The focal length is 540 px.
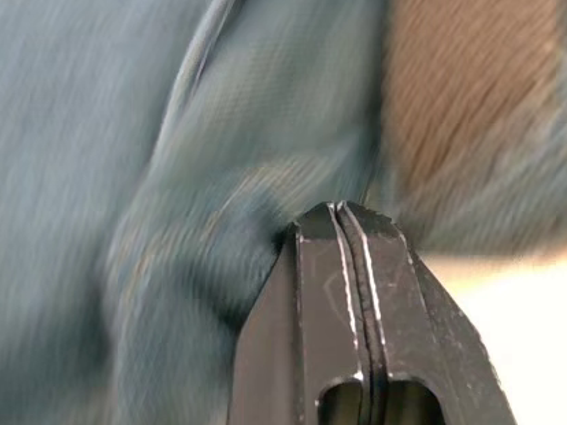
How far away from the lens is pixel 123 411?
0.08 m

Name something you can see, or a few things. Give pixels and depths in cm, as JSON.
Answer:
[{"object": "brown strap", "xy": [477, 26], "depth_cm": 8.4}]

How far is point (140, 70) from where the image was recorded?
106 mm

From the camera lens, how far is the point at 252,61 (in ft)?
0.32

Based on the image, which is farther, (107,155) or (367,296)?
(107,155)

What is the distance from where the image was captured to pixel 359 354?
6.2 centimetres

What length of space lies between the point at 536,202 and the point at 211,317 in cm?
5.4

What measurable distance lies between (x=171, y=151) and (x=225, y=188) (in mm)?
12

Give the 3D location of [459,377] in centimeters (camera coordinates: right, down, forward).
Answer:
(2.0, 1.8, 6.1)

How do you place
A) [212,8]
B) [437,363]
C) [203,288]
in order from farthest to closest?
[212,8] > [203,288] > [437,363]

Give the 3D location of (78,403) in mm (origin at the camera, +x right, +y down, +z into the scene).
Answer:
(-32, 30, 87)

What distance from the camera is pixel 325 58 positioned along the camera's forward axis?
10.0 cm

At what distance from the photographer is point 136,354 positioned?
8.0 centimetres

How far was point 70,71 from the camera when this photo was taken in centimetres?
10.8

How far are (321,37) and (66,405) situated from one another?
0.08 meters

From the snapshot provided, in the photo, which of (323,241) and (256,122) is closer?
(323,241)

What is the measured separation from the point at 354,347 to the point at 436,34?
0.05 m

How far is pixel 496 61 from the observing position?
0.08 m
